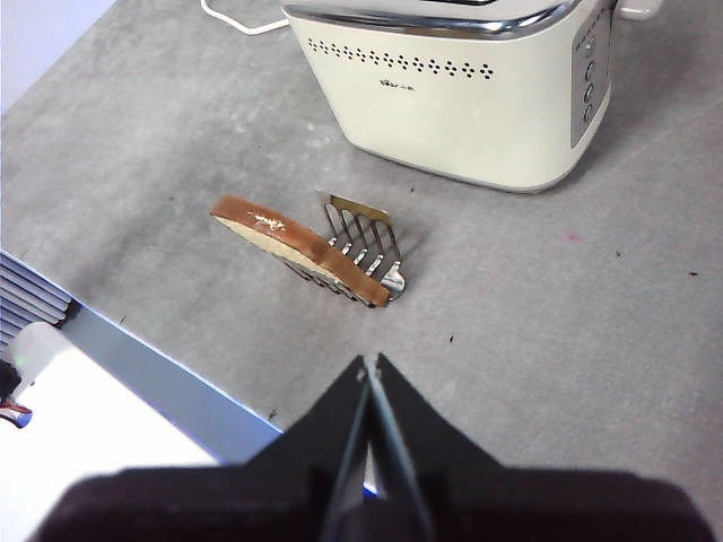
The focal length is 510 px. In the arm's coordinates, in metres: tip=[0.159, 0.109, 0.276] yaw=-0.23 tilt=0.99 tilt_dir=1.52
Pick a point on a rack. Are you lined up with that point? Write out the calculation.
Rack: pixel (364, 242)
Spot straight below the gripper: (475, 537)
Offset right in the image ≈ -0.075 m
Offset up in the image ≈ 0.250 m
Image right, in the arm's axes = (cos(yaw), sin(yaw)) = (cos(-0.23), sin(-0.23)) = (0.974, -0.228)
Image up, in the arm's axes = (-sin(yaw), cos(yaw)) = (0.228, 0.974)
Move = offset right · image right + offset up · image up = -0.075 · (0.974, -0.228) + 0.250 · (0.228, 0.974) = (-0.016, 0.261) m
New position = tip + move = (0.159, 0.109) + (-0.016, 0.261) = (0.143, 0.370) m
Distance to move = √((-0.016)² + 0.261²) = 0.261 m
Lined up (within 0.02 m)? 0.261 ≥ 0.02, so no
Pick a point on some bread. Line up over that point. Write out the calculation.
Bread: pixel (296, 247)
Spot straight below the gripper: (475, 537)
Offset right in the image ≈ -0.085 m
Offset up in the image ≈ 0.153 m
Image right, in the arm's axes = (cos(yaw), sin(yaw)) = (cos(-0.23), sin(-0.23)) = (0.974, -0.228)
Image up, in the arm's axes = (-sin(yaw), cos(yaw)) = (0.228, 0.974)
Move = offset right · image right + offset up · image up = -0.085 · (0.974, -0.228) + 0.153 · (0.228, 0.974) = (-0.048, 0.168) m
New position = tip + move = (0.159, 0.109) + (-0.048, 0.168) = (0.111, 0.277) m
Distance to move = √((-0.048)² + 0.168²) = 0.175 m
Lined up to begin with (within 0.02 m)? 0.175 ≥ 0.02, so no
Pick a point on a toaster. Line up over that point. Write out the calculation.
Toaster: pixel (452, 79)
Spot straight below the gripper: (475, 537)
Offset right in the image ≈ 0.027 m (measured in the arm's xy plane; from this camera angle, the point appears left of the landing spot)
Offset up in the image ≈ 0.274 m
Image right, in the arm's axes = (cos(yaw), sin(yaw)) = (cos(-0.23), sin(-0.23)) = (0.974, -0.228)
Image up, in the arm's axes = (-sin(yaw), cos(yaw)) = (0.228, 0.974)
Move = offset right · image right + offset up · image up = 0.027 · (0.974, -0.228) + 0.274 · (0.228, 0.974) = (0.089, 0.261) m
New position = tip + move = (0.159, 0.109) + (0.089, 0.261) = (0.248, 0.370) m
Distance to move = √(0.089² + 0.261²) = 0.276 m
Lined up to begin with (within 0.02 m)? 0.276 ≥ 0.02, so no
